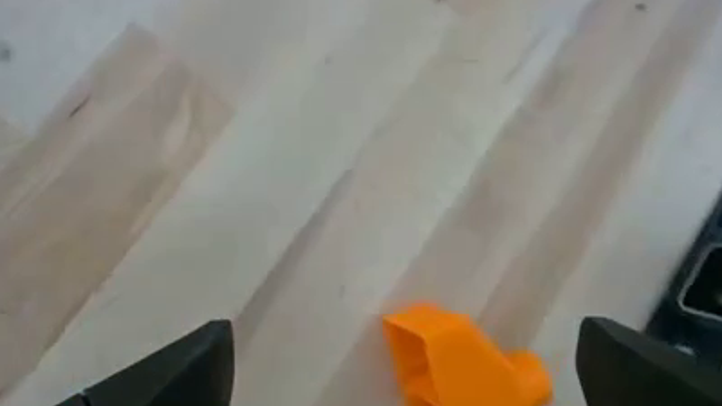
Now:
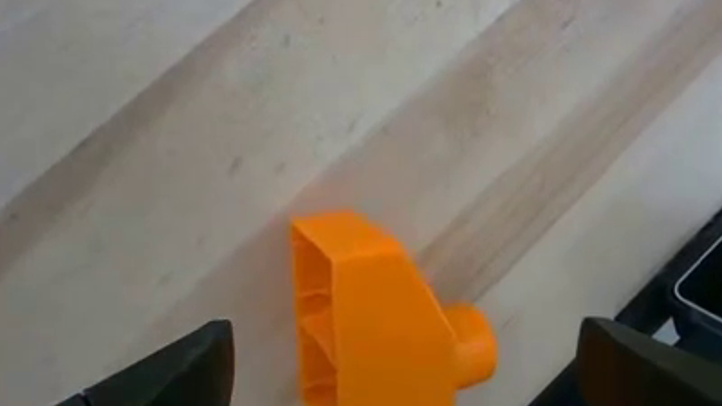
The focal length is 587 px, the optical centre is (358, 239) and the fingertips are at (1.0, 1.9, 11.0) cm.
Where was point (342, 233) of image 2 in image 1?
[424, 319]
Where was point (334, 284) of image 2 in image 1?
[429, 354]
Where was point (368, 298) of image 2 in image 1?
[453, 359]
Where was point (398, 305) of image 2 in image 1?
[473, 358]
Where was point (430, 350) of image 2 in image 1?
[501, 389]
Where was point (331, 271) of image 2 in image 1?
[424, 346]
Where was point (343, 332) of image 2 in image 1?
[442, 388]
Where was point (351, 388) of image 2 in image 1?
out of view
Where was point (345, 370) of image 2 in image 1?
out of view
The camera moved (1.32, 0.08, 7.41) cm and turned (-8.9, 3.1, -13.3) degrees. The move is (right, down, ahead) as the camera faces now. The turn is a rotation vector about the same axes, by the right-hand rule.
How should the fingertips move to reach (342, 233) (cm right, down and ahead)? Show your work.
In image 1: (424, 319)
Lens distortion: small
Without the rotation = (424, 319) rotated by (8.9, -3.1, 13.3) degrees = (382, 237)
Disparity in x = 382 - 342 = 40 px
Pixels from centre = 382 - 358 = 24 px
Depth = (focal length * move right - pixels from centre * move ahead) / disparity = (587 * 1.32 - 24 * 7.41) / 40 = (774.84 - 177.84) / 40 = 597 / 40 = 14.9 cm
Right of the camera = (x - centre x) * depth / focal length = (342 - 358) * 14.9 / 587 = -0.4 cm
Down from the camera = (y - centre y) * depth / focal length = (233 - 239) * 14.9 / 587 = -0.2 cm
From the fingertips = (right, down, depth) - fingertips = (-0.4, -0.2, 14.9) - (1.0, 1.9, 11.0) = (-1.4, -2.1, 3.9) cm
Between the fingers? no
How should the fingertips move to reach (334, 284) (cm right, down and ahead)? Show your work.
In image 1: (429, 354)
Lens distortion: small
Without the rotation = (429, 354) rotated by (8.9, -3.1, 13.3) degrees = (379, 271)
Disparity in x = 379 - 334 = 45 px
Pixels from centre = 379 - 358 = 21 px
Depth = (focal length * move right - pixels from centre * move ahead) / disparity = (587 * 1.32 - 21 * 7.41) / 45 = (774.84 - 155.61) / 45 = 619.23 / 45 = 13.8 cm
Right of the camera = (x - centre x) * depth / focal length = (334 - 358) * 13.8 / 587 = -0.6 cm
Down from the camera = (y - centre y) * depth / focal length = (284 - 239) * 13.8 / 587 = 1.1 cm
From the fingertips = (right, down, depth) - fingertips = (-0.6, 1.1, 13.8) - (1.0, 1.9, 11.0) = (-1.6, -0.8, 2.8) cm
Between the fingers? no
